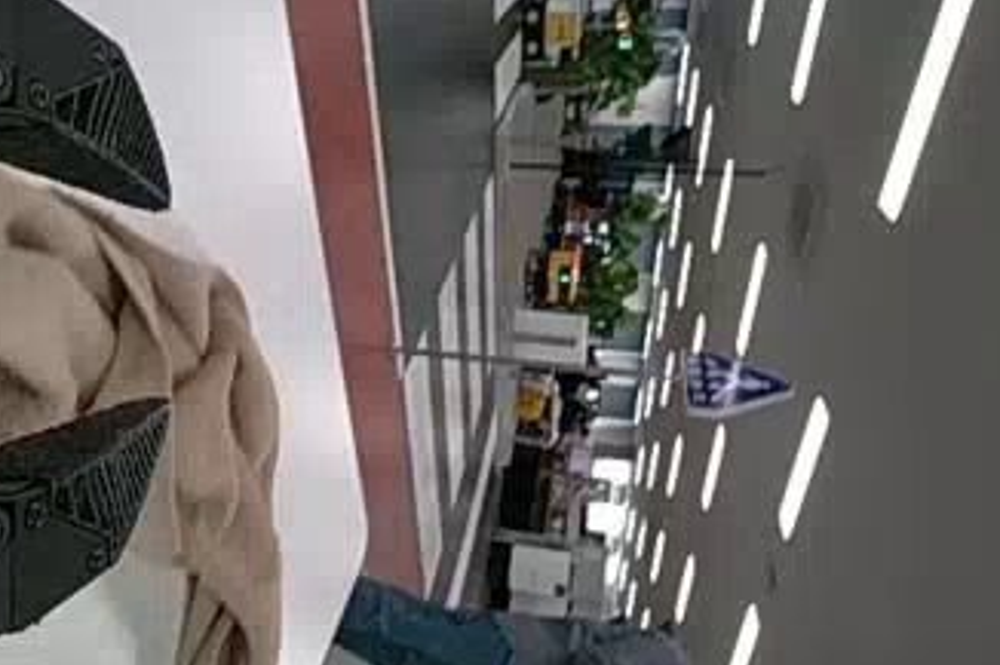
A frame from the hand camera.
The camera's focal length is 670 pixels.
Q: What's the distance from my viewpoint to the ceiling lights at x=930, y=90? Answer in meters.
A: 3.350 m.
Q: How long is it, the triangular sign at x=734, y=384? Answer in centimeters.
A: 46.6 cm.
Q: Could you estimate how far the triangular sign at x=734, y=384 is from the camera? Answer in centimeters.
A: 318.1 cm.
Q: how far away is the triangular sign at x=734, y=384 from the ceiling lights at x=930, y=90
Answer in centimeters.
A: 184.8 cm.
